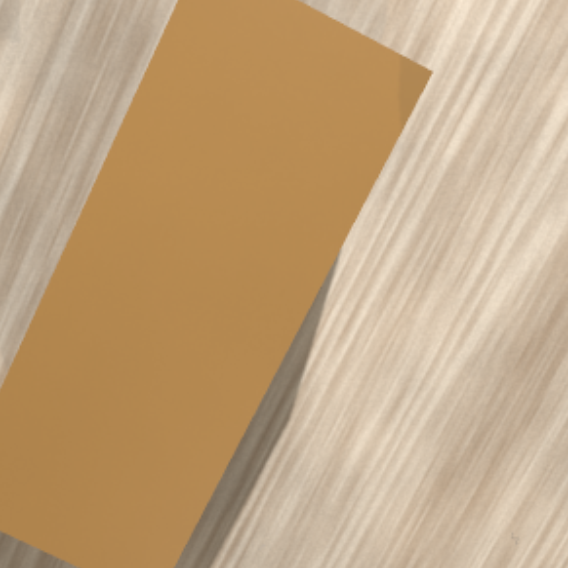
- How much distance lies between the point at (x=385, y=561) and the block at (x=186, y=276), point to point?
1: 160 mm
2: 98 mm
- 2
- Farther one, the point at (x=385, y=561) or the block at (x=186, y=276)?
1: the block at (x=186, y=276)
2: the point at (x=385, y=561)
- 2
- Tell me the distance between the point at (x=151, y=326) and the point at (x=469, y=371).
1: 83 mm
2: 49 mm
- 1
- does the camera sit more than 200 mm from the point at (x=151, y=326)
1: Yes
2: No
- 2
